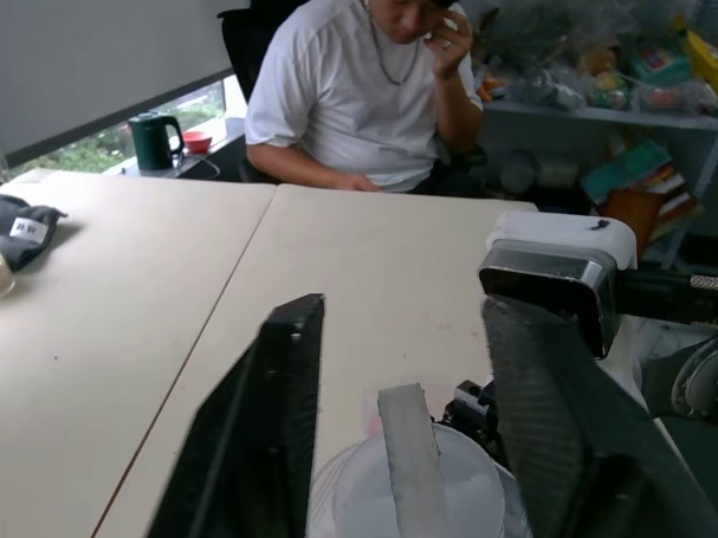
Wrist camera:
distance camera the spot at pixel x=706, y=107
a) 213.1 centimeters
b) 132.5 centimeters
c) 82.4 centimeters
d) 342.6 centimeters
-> b) 132.5 centimeters
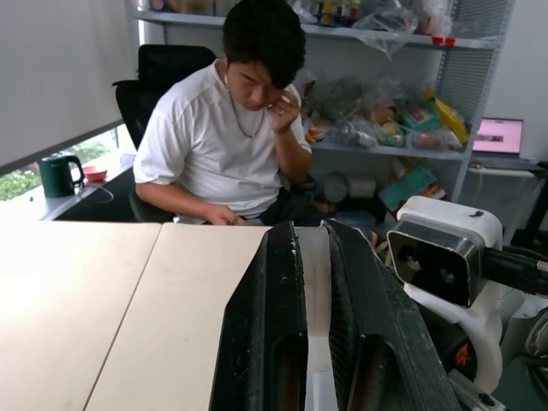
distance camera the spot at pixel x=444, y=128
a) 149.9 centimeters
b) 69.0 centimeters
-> a) 149.9 centimeters
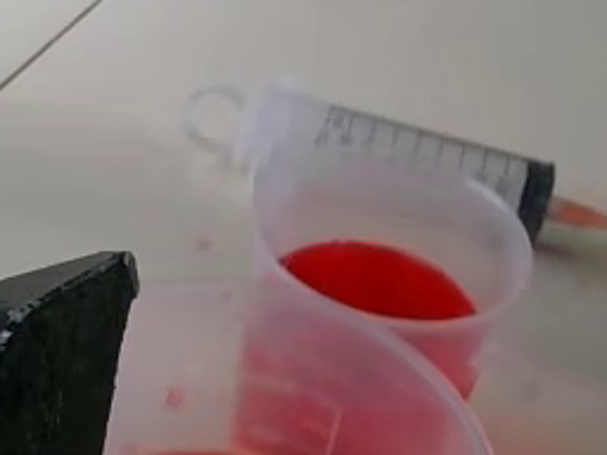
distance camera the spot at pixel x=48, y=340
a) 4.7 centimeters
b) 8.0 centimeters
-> b) 8.0 centimeters
